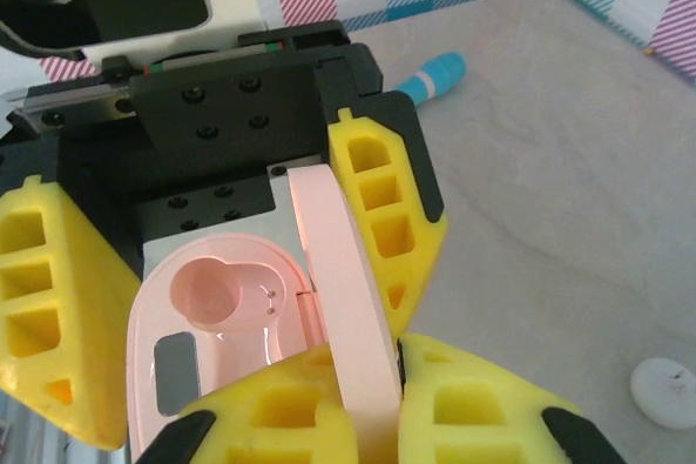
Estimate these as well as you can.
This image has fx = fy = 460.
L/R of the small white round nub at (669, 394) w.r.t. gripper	right
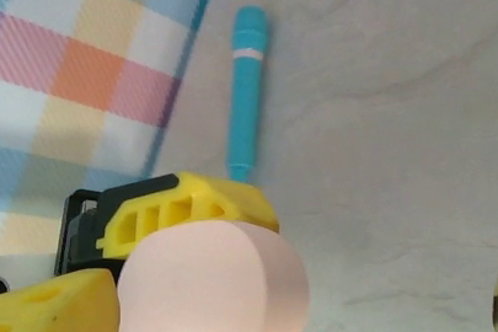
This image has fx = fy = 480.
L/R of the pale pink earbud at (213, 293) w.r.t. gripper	left
